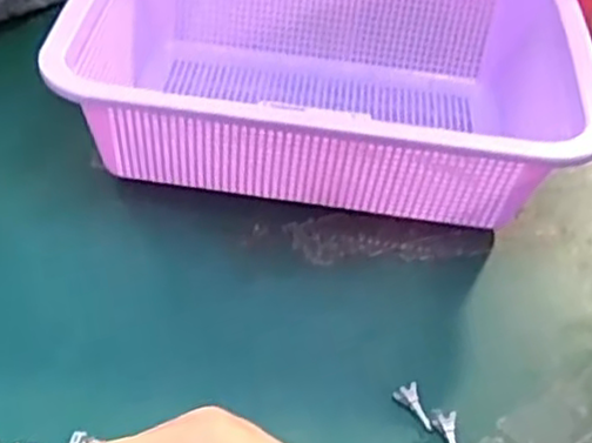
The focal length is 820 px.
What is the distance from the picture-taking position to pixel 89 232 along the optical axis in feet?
1.315

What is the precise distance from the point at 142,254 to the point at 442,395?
0.154m

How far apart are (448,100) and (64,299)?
268 millimetres

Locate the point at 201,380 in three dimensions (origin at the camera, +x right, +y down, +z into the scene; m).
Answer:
(-0.040, 0.067, 0.341)

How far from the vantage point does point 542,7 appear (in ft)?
1.549

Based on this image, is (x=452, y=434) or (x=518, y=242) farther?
(x=518, y=242)

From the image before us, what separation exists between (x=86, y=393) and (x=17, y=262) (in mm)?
87

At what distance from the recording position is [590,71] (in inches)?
16.29

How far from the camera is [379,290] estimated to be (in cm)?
38.9

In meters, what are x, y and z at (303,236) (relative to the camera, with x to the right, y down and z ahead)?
(0.004, 0.008, 0.413)

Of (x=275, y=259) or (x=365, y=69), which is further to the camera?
(x=365, y=69)

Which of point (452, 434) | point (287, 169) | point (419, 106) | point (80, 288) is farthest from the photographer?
point (419, 106)

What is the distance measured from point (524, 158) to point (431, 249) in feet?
0.221

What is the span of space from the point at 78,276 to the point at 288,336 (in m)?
0.104

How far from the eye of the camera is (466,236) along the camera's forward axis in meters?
0.424

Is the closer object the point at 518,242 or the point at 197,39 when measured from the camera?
the point at 518,242

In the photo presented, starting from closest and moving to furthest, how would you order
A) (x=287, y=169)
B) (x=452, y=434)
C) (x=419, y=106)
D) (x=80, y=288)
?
(x=452, y=434) < (x=80, y=288) < (x=287, y=169) < (x=419, y=106)

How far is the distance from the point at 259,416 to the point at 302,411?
0.061 ft

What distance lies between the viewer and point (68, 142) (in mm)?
443

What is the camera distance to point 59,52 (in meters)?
0.385

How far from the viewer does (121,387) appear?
333 mm

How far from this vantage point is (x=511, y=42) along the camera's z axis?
491 mm

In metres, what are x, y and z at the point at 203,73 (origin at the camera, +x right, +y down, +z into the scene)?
(-0.058, -0.092, 0.513)
